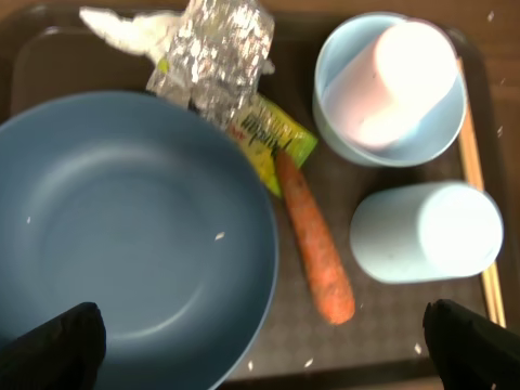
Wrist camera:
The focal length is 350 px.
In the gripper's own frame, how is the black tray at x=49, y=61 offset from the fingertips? left: 16.4 cm; up: 4.7 cm; forward: 21.6 cm
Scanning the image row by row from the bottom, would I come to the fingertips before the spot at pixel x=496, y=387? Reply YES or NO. NO
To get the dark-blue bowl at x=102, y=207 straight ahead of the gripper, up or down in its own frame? down
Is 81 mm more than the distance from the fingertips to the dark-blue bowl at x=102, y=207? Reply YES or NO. NO
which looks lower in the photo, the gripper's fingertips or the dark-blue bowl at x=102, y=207 the gripper's fingertips
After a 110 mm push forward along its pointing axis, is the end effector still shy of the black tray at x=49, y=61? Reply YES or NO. YES
